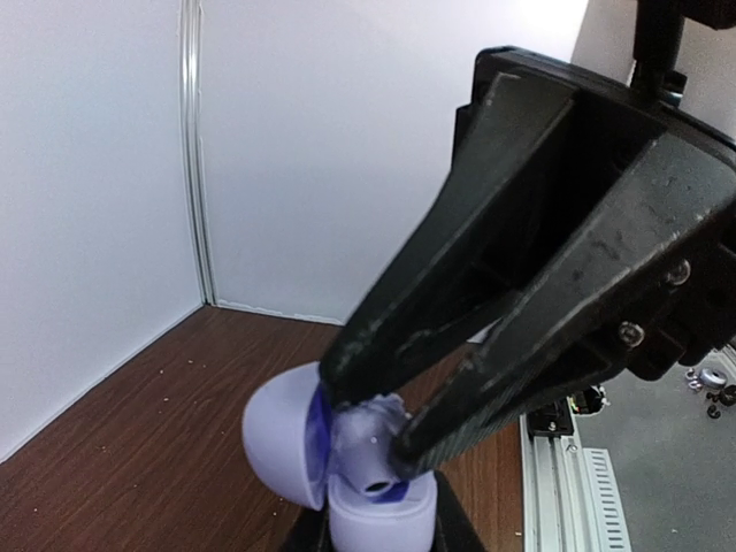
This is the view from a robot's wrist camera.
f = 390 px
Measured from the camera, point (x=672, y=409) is 500 mm away.
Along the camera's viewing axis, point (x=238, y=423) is 512 mm out.
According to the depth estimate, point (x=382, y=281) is 62 mm from the camera.
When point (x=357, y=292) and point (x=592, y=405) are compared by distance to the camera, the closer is point (x=592, y=405).
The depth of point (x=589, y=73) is 78 mm.
